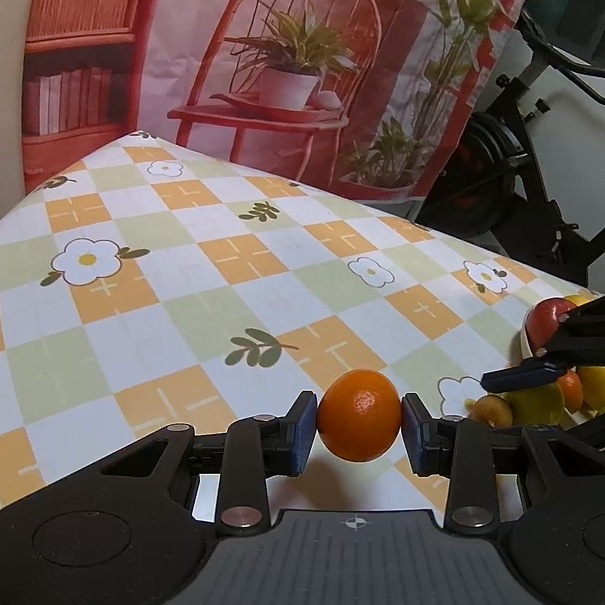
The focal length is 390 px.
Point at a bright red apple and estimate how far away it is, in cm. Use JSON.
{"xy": [541, 324], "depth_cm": 29.5}
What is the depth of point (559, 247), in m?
1.158
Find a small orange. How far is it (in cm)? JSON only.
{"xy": [360, 414], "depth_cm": 14.4}
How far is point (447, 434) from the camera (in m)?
0.110
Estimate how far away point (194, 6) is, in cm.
46.2
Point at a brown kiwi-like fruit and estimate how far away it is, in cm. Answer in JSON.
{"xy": [491, 409], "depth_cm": 23.7}
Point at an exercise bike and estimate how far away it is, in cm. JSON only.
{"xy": [474, 199], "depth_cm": 133.2}
